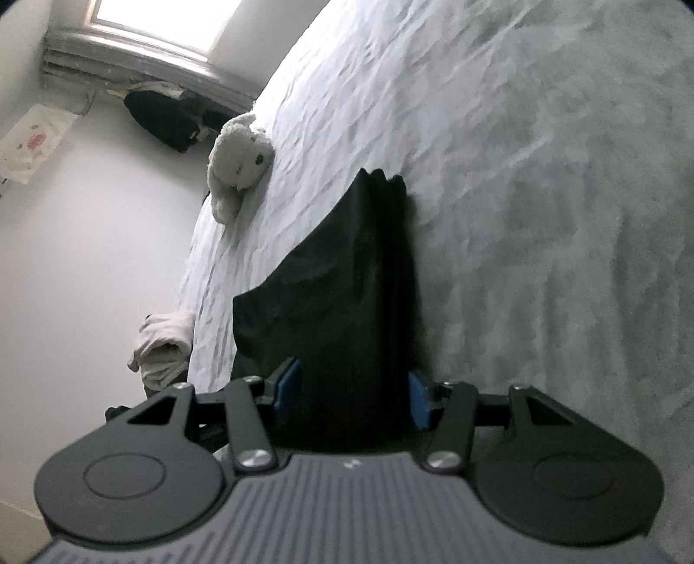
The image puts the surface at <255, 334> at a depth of 25.7 centimetres.
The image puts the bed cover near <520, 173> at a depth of 13.1 centimetres.
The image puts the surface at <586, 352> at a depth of 8.9 centimetres.
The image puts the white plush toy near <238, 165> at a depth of 57.5 centimetres.
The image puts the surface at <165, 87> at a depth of 185.9 centimetres.
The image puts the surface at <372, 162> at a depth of 25.2 centimetres.
